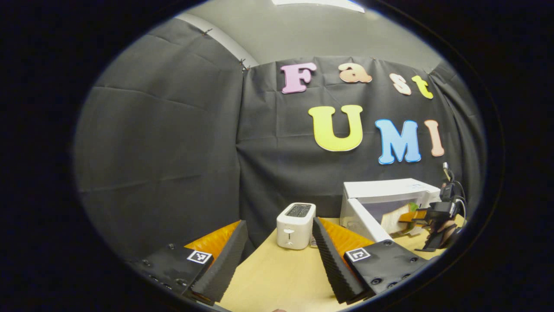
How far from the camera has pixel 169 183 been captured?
18.22 inches

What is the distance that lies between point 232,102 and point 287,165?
2.119ft

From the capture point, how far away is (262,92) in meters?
0.969

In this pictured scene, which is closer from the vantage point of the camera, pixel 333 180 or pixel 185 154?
pixel 185 154

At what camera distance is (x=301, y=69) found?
92.6 centimetres

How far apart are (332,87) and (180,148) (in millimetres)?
1050

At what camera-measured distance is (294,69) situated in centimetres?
92.8

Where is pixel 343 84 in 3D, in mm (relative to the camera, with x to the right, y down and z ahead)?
(483, -622, 800)

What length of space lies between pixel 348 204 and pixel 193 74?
107.7 cm

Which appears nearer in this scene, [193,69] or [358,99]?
[193,69]

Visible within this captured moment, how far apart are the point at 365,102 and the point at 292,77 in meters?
0.599

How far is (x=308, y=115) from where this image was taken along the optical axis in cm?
85.7

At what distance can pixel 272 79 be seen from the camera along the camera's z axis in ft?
3.162

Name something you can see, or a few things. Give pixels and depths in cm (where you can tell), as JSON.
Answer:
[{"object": "white toaster", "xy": [295, 225], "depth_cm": 46.8}, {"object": "sandwich", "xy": [396, 216]}, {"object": "microwave", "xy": [389, 190], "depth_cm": 42.1}]

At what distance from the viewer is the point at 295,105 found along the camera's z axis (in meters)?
0.891

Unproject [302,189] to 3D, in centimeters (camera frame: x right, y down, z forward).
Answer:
(15.2, 21.2, 83.5)

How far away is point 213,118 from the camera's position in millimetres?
730

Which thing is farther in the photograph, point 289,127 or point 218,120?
point 289,127
